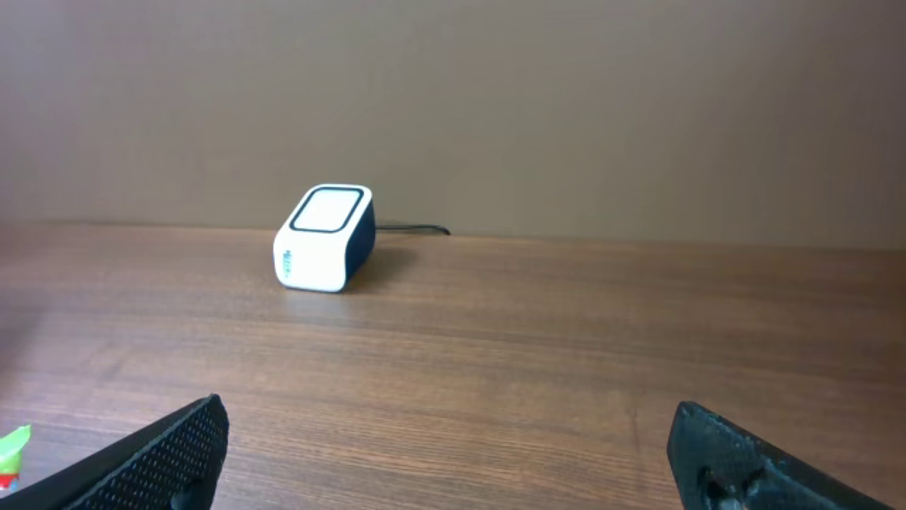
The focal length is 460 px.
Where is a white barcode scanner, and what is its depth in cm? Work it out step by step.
Location: (326, 235)
Opposite edges: (275, 238), (374, 238)
Apparent span = 374 - 275 = 99 px
True span ≈ 11.2 cm
Depth = focal length × true span / apparent span = 460 × 11.2 / 99 = 52.0 cm
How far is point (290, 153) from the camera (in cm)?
63.3
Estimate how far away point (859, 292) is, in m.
0.47
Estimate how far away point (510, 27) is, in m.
0.51
